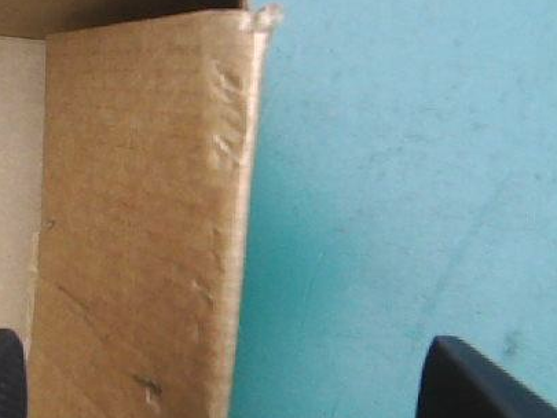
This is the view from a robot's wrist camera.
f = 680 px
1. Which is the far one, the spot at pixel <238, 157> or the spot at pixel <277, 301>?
The spot at pixel <277, 301>
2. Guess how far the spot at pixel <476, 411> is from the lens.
4.0 inches
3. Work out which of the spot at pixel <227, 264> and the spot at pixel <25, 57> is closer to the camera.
The spot at pixel <227, 264>
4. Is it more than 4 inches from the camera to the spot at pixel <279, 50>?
Yes
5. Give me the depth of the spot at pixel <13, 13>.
7.3 inches
